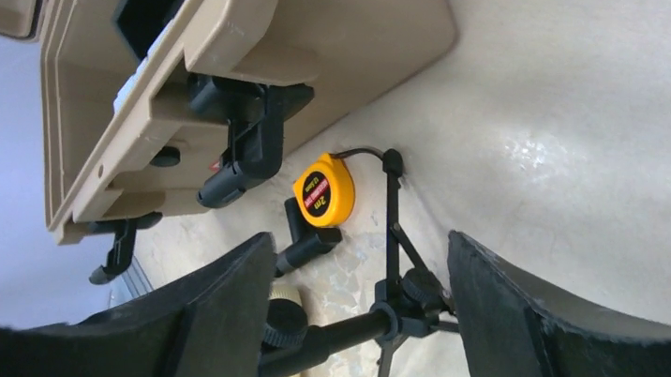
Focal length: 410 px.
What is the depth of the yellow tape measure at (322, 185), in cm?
35.3
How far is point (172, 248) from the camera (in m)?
0.64
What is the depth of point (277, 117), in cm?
20.7
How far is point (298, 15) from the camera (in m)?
0.20
